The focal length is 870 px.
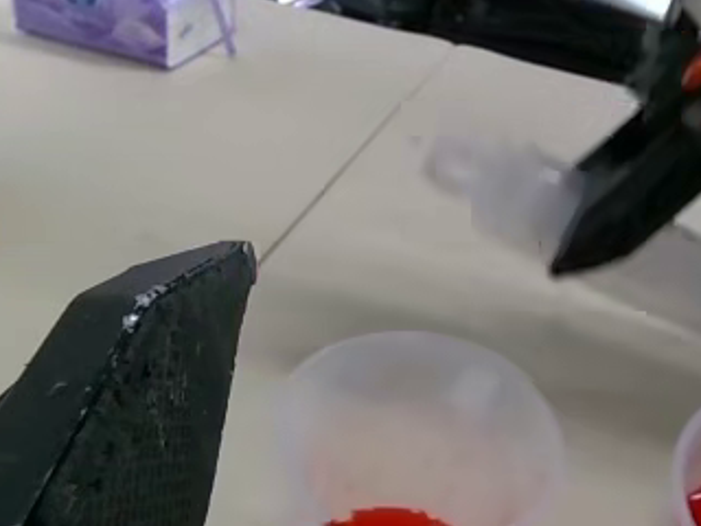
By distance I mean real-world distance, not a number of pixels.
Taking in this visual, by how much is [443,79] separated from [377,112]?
91 millimetres

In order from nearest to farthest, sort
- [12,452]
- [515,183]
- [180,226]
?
1. [12,452]
2. [515,183]
3. [180,226]

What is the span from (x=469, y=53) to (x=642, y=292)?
15.84 inches

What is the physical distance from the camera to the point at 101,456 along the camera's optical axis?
0.069m

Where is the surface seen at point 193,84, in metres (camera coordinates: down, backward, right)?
(-0.119, -0.587, -0.103)

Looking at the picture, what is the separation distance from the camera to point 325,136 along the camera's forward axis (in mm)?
543

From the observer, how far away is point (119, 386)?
7.2 cm

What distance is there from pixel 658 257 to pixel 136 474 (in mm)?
296

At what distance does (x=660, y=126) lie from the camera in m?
0.306

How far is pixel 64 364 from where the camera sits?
72 mm

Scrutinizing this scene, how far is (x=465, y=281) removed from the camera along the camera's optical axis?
16.62 inches

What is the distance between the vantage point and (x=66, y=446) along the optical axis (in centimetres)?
6.5

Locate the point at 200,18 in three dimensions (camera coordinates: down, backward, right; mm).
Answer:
(-171, -614, -104)

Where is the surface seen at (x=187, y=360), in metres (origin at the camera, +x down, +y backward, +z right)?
(0.009, -0.085, -0.015)

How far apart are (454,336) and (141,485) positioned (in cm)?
31.8

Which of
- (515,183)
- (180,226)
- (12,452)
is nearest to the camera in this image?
(12,452)

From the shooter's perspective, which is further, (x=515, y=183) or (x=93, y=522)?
(x=515, y=183)

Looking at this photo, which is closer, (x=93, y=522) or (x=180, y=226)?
(x=93, y=522)

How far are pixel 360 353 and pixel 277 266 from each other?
179mm

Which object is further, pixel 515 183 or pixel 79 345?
pixel 515 183

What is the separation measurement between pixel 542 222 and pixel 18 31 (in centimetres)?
44.4

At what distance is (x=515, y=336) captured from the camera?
1.274 feet

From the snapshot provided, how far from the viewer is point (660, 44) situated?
0.319 meters
